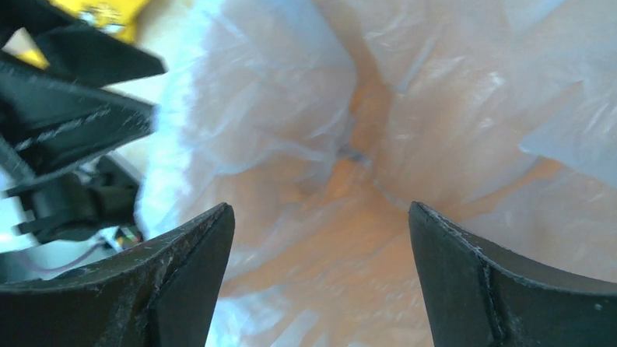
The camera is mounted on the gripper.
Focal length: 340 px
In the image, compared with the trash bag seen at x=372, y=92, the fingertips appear lower.
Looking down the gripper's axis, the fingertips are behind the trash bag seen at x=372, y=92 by 6.0 inches.
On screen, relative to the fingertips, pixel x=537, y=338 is lower.
